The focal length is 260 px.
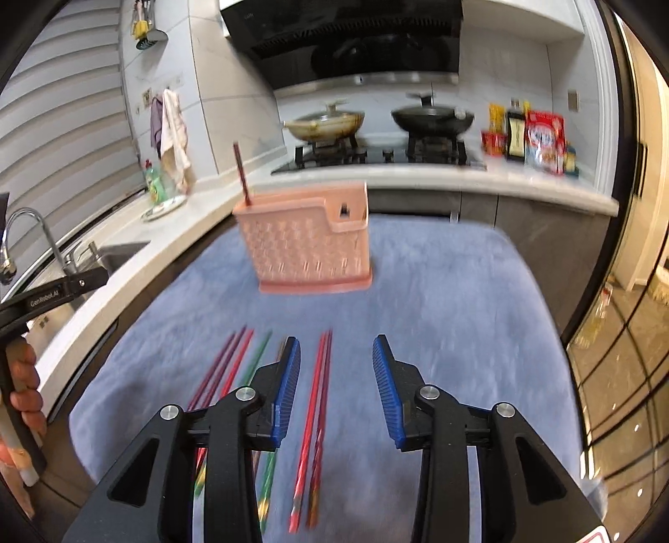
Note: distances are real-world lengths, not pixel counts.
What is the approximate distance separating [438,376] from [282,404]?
0.23 meters

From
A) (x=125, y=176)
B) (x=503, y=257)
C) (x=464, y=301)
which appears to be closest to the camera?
(x=464, y=301)

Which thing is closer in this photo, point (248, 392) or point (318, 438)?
point (248, 392)

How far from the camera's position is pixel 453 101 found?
913 millimetres

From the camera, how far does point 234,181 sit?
905mm

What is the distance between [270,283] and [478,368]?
1.070ft

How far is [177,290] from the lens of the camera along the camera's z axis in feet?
1.50

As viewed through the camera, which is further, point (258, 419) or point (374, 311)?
point (374, 311)

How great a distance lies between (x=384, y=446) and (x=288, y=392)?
0.18 metres

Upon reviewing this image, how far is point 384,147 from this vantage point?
41.07 inches

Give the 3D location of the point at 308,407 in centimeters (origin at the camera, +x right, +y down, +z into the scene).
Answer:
(-2.9, 13.5, 25.2)

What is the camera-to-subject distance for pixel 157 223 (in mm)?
701

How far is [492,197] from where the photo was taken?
64.5cm

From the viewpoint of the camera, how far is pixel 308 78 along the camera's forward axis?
0.94m

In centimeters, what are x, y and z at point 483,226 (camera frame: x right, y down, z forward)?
(33.5, -12.3, 51.3)

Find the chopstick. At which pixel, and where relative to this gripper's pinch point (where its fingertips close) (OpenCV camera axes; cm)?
(242, 175), offset (-14.8, -20.1, 23.5)

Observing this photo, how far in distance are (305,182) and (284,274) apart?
48.2 cm

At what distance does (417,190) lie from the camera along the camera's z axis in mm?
705
